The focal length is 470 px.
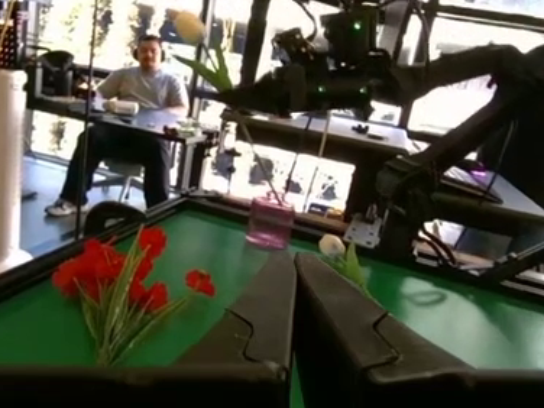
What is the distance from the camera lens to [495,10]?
10.075 ft

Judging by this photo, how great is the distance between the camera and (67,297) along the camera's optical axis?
1.479ft

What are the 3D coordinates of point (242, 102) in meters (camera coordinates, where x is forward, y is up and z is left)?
(0.616, 0.135, 0.040)

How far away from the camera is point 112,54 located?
354.5 cm

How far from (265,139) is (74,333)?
778 millimetres

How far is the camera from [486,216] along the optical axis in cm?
102.8

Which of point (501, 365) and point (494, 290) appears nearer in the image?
point (501, 365)

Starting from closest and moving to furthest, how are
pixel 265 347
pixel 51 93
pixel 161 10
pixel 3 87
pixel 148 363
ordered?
pixel 265 347
pixel 148 363
pixel 3 87
pixel 51 93
pixel 161 10

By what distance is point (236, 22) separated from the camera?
10.986 feet

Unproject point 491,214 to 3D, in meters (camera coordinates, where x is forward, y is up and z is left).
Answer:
(1.026, -0.023, -0.469)

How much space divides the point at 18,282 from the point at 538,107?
743 millimetres

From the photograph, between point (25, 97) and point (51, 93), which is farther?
point (51, 93)

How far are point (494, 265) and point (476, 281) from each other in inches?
1.36

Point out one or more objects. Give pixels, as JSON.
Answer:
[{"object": "desk", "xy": [138, 110]}]

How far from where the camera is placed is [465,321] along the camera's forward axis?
596 millimetres

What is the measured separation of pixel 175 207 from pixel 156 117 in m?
1.672

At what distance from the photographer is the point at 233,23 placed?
132.03 inches

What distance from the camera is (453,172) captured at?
43.92 inches
